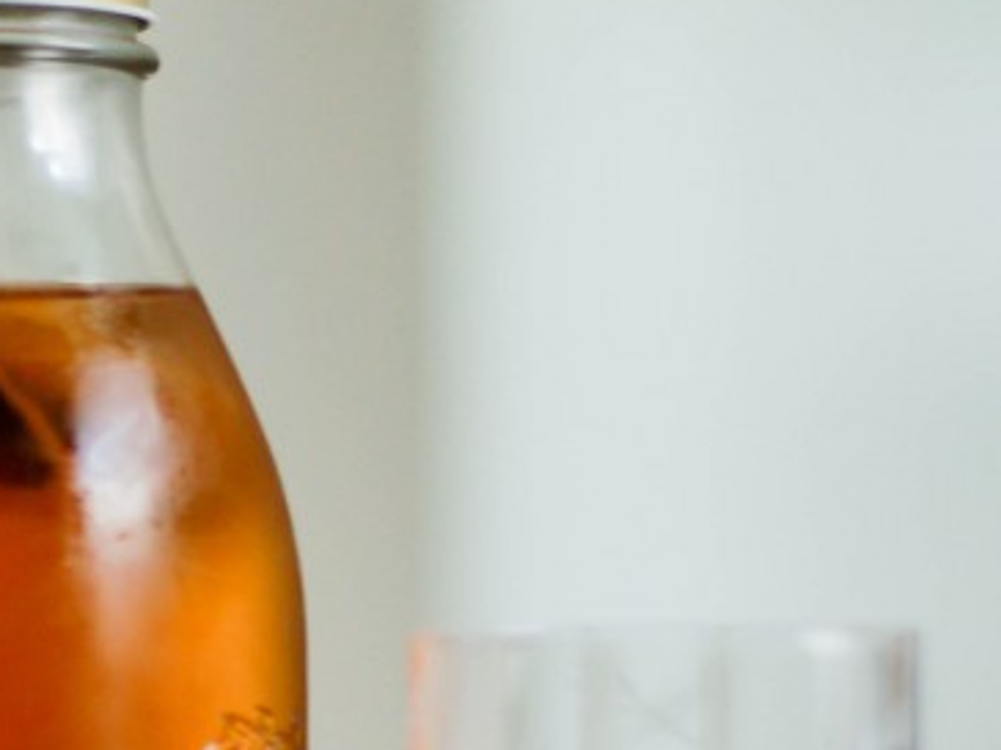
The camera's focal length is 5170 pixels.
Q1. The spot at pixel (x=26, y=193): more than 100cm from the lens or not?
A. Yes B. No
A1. B

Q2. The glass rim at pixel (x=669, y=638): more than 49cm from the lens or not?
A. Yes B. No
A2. A

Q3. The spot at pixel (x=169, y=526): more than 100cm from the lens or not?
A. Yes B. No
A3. B

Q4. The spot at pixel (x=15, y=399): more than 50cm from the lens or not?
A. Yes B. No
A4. A

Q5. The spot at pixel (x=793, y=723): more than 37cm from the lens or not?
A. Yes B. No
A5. A

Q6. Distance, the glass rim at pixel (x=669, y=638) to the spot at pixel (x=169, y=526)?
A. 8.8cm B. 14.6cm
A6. A

